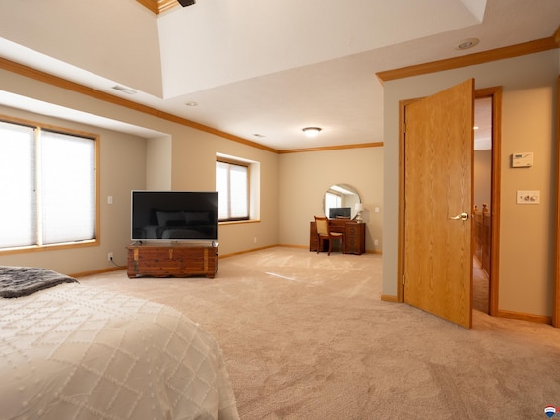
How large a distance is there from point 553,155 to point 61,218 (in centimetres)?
558

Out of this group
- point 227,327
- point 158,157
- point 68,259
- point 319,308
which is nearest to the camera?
point 227,327

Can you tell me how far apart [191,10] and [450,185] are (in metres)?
3.09

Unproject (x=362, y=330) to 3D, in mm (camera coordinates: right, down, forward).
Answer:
(686, 998, 2607)

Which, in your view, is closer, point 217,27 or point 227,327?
point 227,327

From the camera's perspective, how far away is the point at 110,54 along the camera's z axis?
131 inches

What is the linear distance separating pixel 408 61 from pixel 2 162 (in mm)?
4619

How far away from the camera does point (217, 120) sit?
512 centimetres

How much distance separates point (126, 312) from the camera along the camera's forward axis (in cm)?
114

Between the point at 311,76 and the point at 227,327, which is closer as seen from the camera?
the point at 227,327

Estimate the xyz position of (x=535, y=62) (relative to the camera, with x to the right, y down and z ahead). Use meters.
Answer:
(2.24, -1.29, 2.76)

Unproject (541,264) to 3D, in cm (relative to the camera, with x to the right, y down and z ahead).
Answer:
(231, 48, 277)

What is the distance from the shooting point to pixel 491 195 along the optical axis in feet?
9.67

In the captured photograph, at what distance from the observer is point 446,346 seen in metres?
2.31

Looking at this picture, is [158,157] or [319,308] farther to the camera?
[158,157]

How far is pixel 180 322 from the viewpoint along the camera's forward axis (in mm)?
1227

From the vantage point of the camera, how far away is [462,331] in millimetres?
2578

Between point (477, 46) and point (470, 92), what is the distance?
531 mm

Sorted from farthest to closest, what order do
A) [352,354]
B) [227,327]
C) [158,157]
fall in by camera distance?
[158,157] > [227,327] > [352,354]

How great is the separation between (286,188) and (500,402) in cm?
649

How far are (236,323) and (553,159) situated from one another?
3112 millimetres

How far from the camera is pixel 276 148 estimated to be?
7.55m

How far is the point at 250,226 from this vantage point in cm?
698
